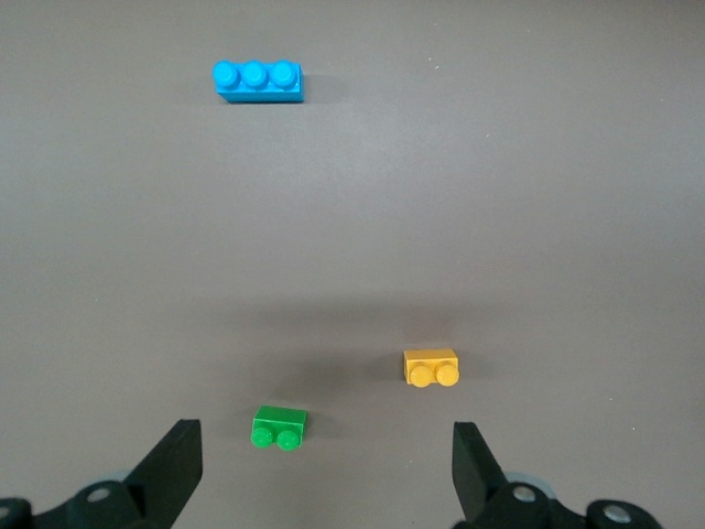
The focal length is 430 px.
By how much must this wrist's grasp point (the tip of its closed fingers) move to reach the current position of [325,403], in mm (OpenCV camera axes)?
(-30, 115, 398)

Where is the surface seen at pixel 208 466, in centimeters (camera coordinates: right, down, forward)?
(-20.0, 26.8, 57.6)

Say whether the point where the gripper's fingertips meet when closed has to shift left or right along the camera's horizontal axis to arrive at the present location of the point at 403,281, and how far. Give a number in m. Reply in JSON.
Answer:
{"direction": "right", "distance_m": 0.071}

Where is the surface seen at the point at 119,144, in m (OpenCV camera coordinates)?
(-0.290, -0.152, 0.519)

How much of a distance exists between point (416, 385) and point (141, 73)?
498 millimetres

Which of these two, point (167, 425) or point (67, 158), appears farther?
point (167, 425)

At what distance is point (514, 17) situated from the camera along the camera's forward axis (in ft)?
1.628

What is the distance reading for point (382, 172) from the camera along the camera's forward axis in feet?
1.713

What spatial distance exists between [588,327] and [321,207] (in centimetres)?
37.5

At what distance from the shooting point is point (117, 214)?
530 mm

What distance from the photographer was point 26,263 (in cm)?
53.9

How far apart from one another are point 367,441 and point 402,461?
56 mm

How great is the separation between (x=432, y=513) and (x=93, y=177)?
2.050ft

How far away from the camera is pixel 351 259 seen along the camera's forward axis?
0.537 metres

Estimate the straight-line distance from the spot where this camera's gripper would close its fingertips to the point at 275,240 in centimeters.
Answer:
39.3

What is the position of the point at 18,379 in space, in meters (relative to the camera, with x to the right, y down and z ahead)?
(-0.447, 0.146, 0.560)

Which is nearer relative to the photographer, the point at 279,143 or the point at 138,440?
the point at 279,143

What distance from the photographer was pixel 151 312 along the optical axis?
1.795 feet

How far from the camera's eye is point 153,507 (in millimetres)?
121

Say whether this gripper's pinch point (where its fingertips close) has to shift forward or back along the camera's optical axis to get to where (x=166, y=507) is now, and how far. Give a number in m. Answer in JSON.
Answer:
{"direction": "back", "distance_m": 0.035}

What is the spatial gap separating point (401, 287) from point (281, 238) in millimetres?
162

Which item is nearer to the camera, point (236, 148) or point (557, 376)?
point (236, 148)

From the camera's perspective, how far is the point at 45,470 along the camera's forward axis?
1.895 ft

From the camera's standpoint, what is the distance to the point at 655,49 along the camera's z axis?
19.68 inches

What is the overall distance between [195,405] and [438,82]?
0.513 meters
